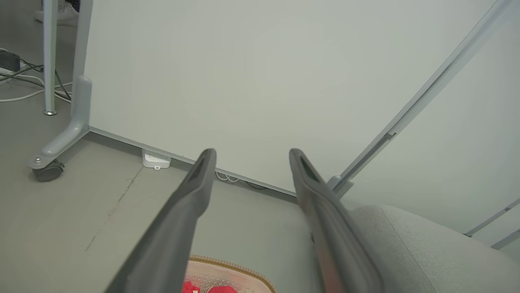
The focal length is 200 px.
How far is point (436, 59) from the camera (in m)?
0.606
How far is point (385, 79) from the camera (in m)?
0.631
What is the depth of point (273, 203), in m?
0.891
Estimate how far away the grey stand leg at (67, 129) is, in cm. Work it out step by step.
Actual span ~ 27.8 cm
Edge pixels: (38, 179), (91, 90)
Span in pixels = sqrt((91 - 38)**2 + (179 - 90)**2) = 104 px
Distance from the camera = focal length * actual span / span in pixels = 200 * 27.8 / 104 = 53.5 cm
